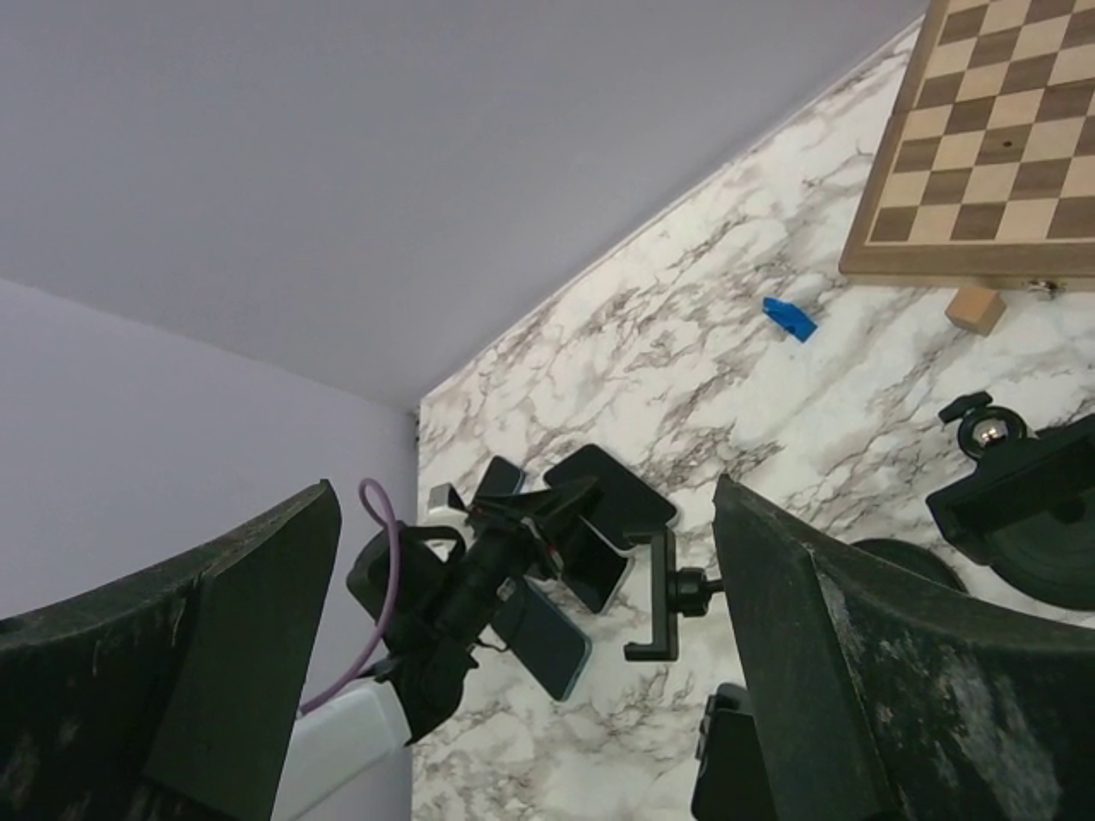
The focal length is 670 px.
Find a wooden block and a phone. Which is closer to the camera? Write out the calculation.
Wooden block: pixel (976, 308), depth ≈ 46.1 cm
Phone: pixel (531, 623), depth ≈ 71.4 cm
Depths: 46.1 < 71.4
Closer to the camera: wooden block
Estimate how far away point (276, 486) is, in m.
0.886
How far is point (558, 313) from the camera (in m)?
0.862
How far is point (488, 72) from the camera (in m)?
0.622
